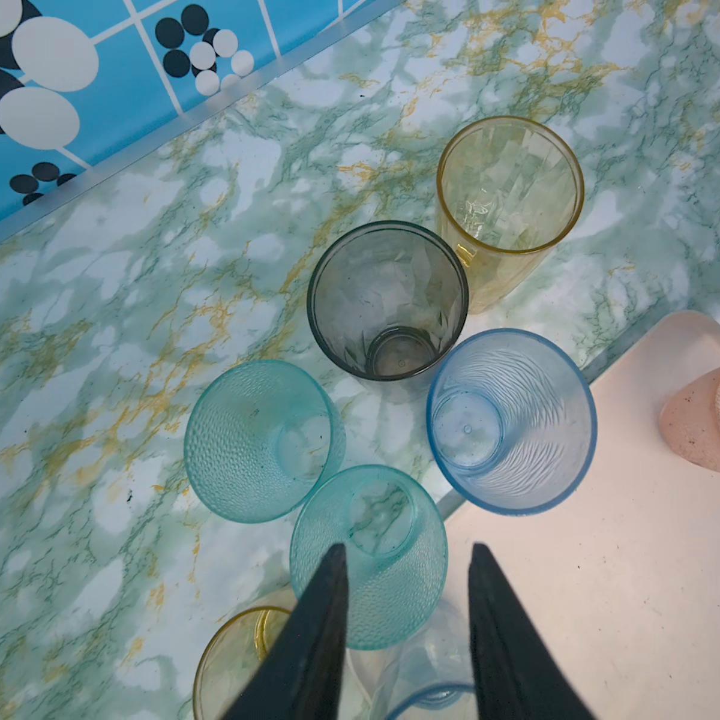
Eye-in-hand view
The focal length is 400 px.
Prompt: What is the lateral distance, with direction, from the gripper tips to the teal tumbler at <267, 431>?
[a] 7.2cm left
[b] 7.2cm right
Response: a

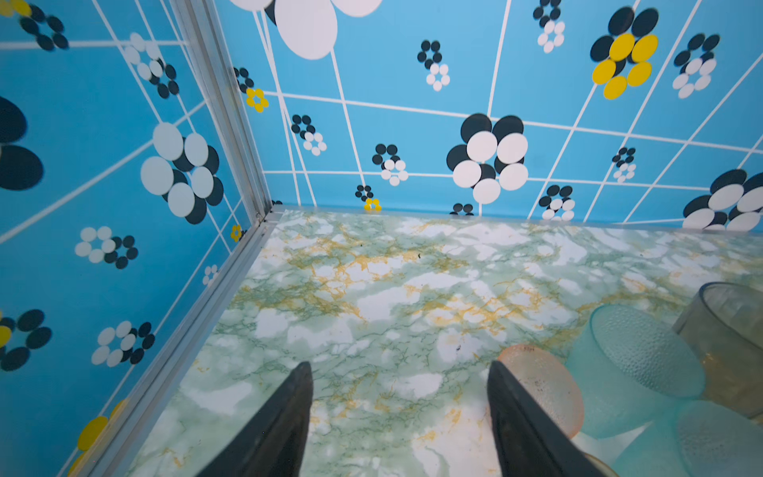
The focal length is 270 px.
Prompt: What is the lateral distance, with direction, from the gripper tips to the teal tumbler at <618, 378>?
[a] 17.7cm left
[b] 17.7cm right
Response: b

